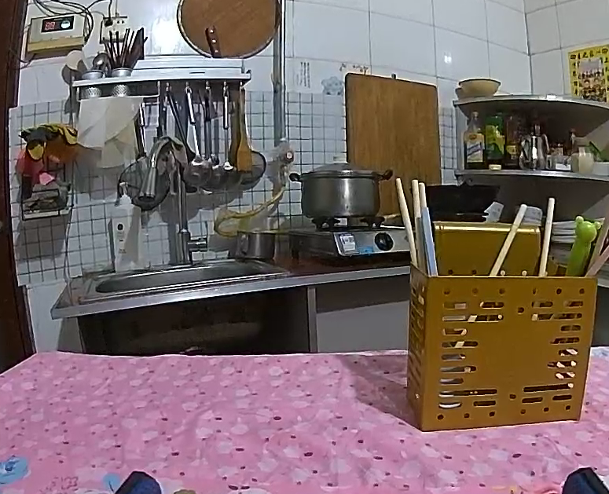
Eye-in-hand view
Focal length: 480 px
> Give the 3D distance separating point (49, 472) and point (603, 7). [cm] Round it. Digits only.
250
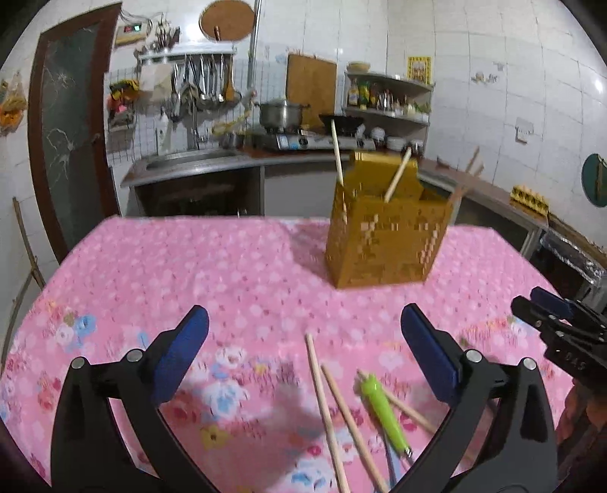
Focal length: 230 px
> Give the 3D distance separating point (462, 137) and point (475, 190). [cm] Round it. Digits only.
74
